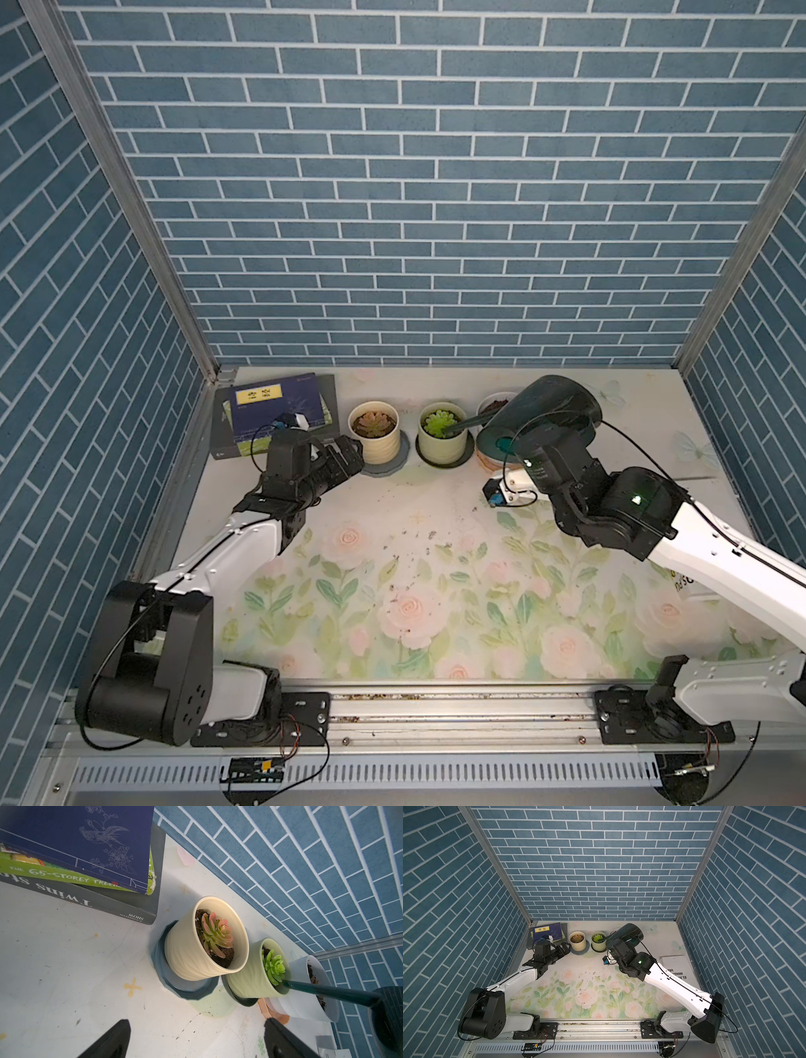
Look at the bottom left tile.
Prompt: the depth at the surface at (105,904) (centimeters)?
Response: 18.4 centimeters.

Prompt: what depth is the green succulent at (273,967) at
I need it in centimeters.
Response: 25.3 centimeters.

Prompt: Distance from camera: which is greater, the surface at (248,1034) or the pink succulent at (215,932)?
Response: The surface at (248,1034).

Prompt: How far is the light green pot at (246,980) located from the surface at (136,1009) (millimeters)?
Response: 184 millimeters.

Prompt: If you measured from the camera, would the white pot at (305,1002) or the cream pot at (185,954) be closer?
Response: The cream pot.

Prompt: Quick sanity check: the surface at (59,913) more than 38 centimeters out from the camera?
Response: No.

